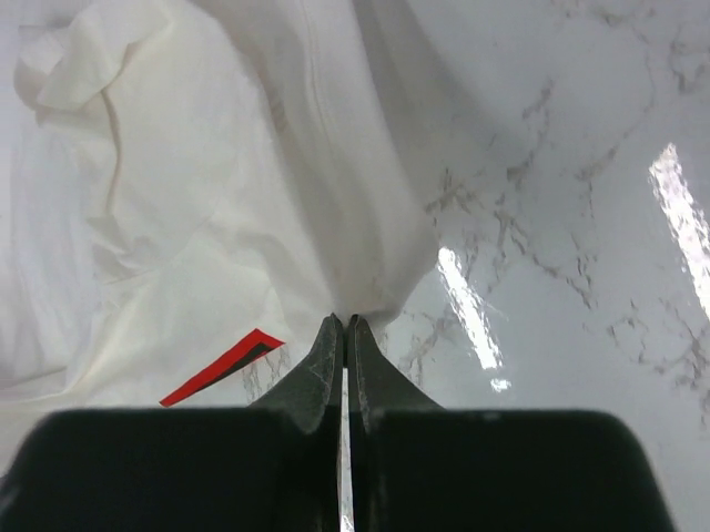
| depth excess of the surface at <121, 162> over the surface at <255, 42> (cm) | 7.4 |
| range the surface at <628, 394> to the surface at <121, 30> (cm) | 32.1 |
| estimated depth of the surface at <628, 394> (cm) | 18.4 |
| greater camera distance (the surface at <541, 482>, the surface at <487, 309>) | surface at <487, 309> |
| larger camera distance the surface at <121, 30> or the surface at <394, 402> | surface at <121, 30> |
